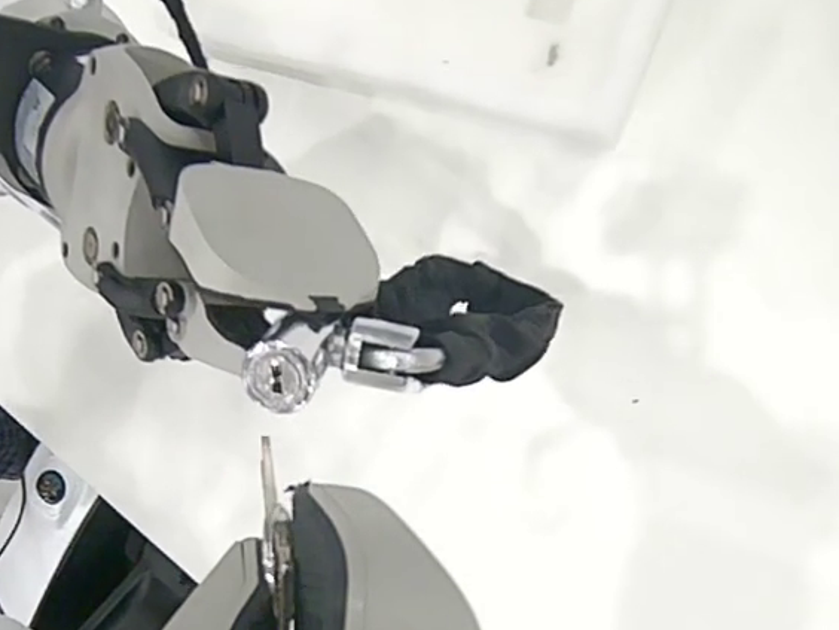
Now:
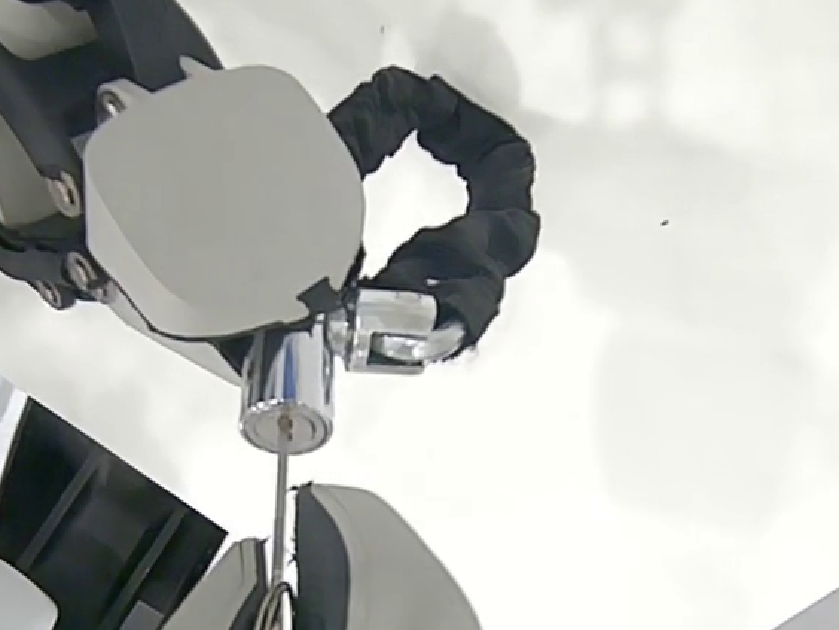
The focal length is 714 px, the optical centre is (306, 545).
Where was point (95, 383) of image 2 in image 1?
[160, 488]
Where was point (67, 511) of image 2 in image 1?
[107, 615]
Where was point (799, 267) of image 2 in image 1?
[745, 441]
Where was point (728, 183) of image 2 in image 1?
[685, 373]
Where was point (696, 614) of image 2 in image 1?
out of view
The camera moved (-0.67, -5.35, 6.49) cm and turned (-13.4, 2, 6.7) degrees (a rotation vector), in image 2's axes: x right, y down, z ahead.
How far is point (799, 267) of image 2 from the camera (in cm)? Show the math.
Match in image 1: (745, 441)
Lens distortion: too large to triangulate
Estimated depth ≈ 34.9 cm
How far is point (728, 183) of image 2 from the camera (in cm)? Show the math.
Match in image 1: (685, 373)
Lens distortion: too large to triangulate
Estimated depth ≈ 34.0 cm
